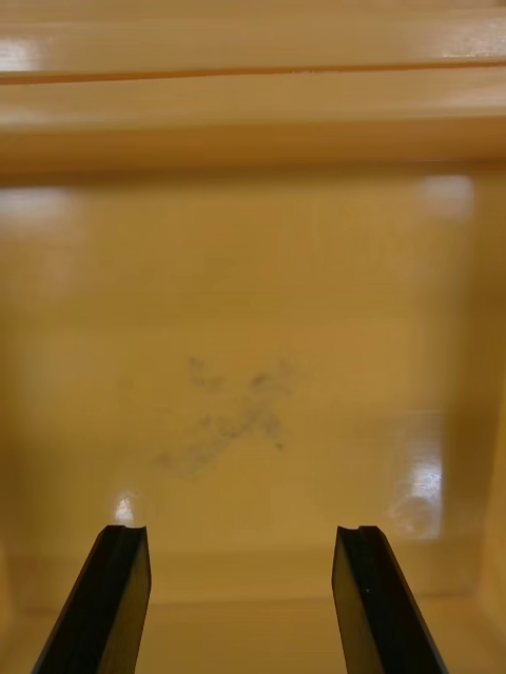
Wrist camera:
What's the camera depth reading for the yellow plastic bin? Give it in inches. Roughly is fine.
I'd say 8 inches.
